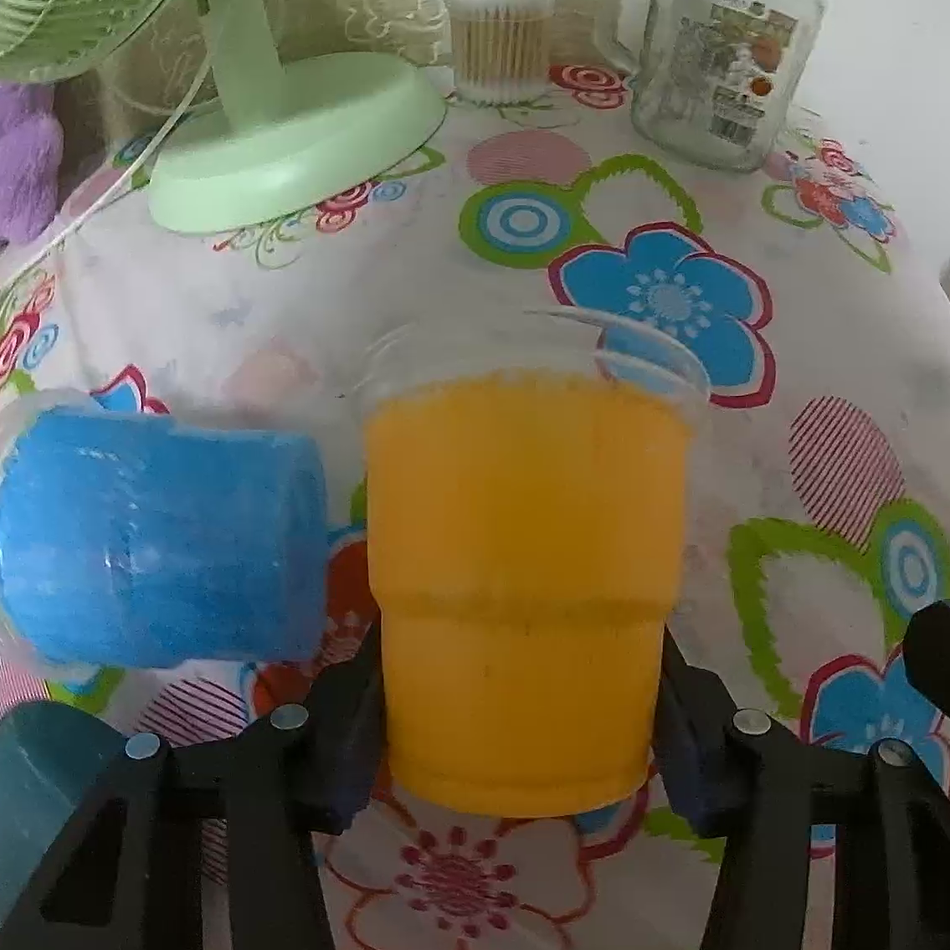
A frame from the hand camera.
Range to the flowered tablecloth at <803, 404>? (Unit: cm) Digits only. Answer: 15.9
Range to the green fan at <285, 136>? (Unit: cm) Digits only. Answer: 18.8
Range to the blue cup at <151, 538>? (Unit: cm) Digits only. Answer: 8.2
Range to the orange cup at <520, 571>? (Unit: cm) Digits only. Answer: 7.6
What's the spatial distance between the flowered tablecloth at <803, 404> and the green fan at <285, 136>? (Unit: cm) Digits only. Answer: 25.6
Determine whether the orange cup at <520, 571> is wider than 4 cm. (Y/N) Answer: Y
